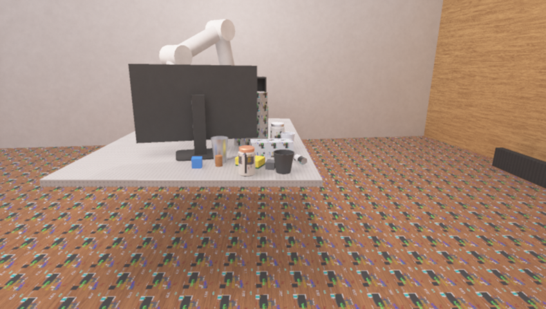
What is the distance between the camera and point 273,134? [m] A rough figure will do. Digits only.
1.6
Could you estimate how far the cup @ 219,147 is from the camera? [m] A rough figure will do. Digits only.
1.3
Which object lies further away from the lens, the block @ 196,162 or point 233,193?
point 233,193
